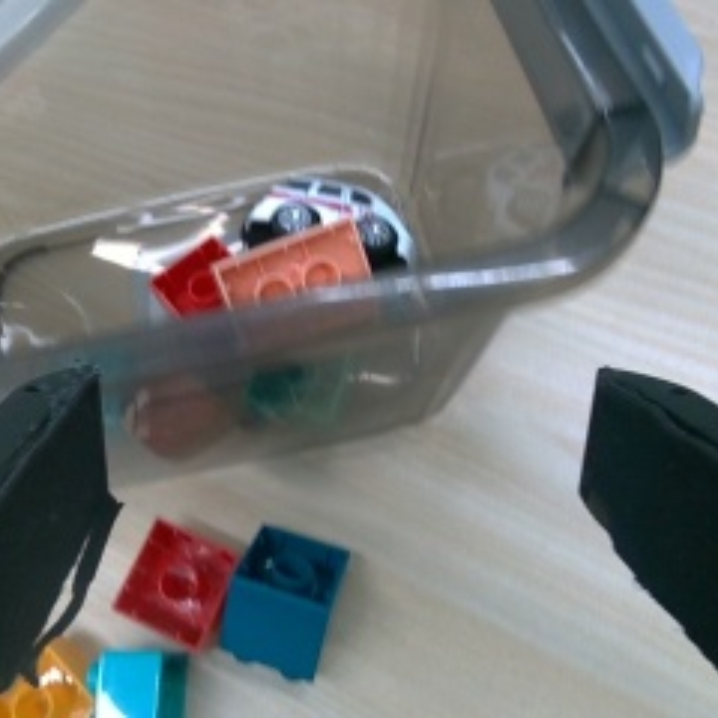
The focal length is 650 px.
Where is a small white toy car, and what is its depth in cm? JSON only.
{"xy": [306, 201], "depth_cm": 23.4}
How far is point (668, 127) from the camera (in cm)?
14.4
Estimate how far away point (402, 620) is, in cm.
21.5
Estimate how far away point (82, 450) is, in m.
0.085
